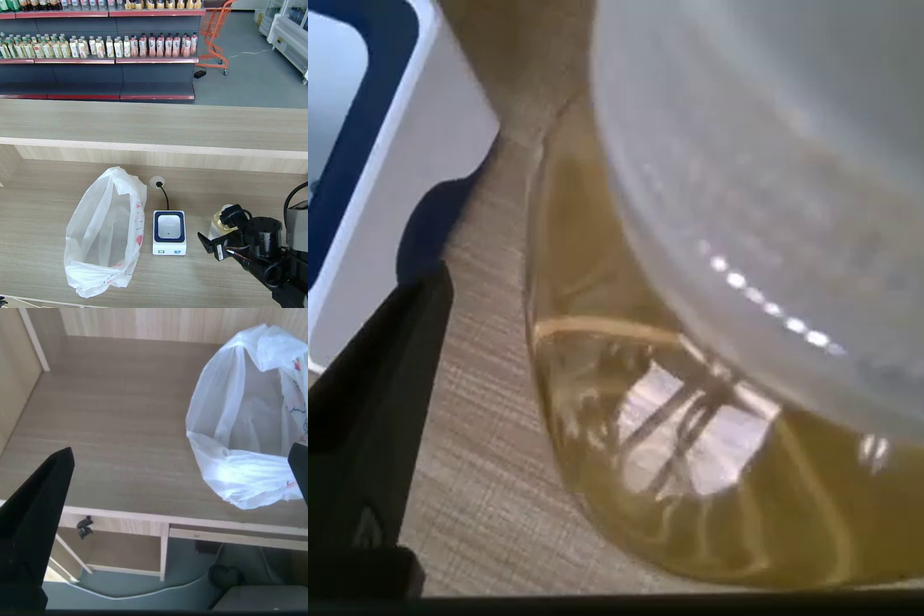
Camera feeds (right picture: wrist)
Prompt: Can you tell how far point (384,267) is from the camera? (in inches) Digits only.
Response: 6.0

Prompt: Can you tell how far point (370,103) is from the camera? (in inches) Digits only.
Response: 5.4

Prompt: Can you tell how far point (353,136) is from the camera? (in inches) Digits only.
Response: 5.4

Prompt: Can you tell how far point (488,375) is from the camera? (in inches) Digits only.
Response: 7.4

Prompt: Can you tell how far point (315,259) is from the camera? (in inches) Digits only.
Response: 5.3

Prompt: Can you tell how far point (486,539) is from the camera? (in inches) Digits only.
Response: 6.9

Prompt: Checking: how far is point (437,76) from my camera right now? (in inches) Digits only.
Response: 5.7

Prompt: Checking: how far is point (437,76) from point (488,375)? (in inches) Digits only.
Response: 3.7

